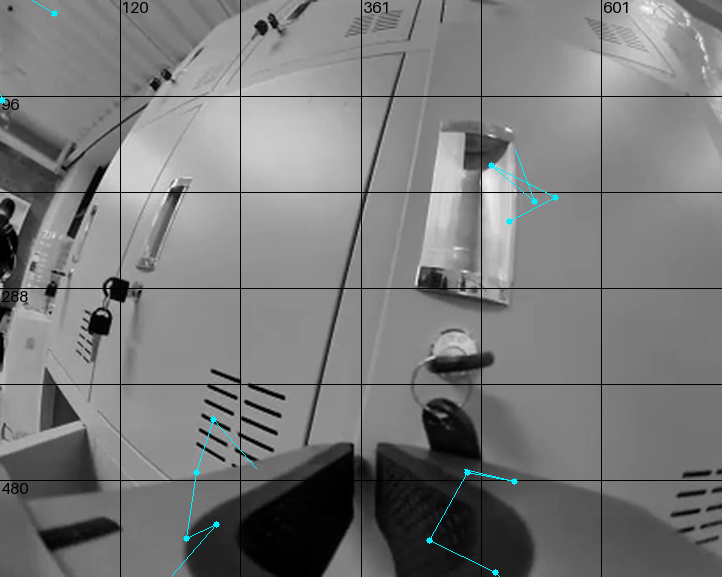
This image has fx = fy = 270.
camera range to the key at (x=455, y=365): 10.8cm
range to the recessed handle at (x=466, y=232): 13.2cm
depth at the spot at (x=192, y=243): 21.5cm
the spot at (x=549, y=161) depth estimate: 13.6cm
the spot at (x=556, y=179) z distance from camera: 13.1cm
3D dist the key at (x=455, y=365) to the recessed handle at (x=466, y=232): 6.8cm
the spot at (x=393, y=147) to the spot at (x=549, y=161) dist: 10.3cm
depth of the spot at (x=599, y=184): 12.3cm
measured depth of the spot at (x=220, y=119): 27.7cm
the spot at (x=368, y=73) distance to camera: 22.0cm
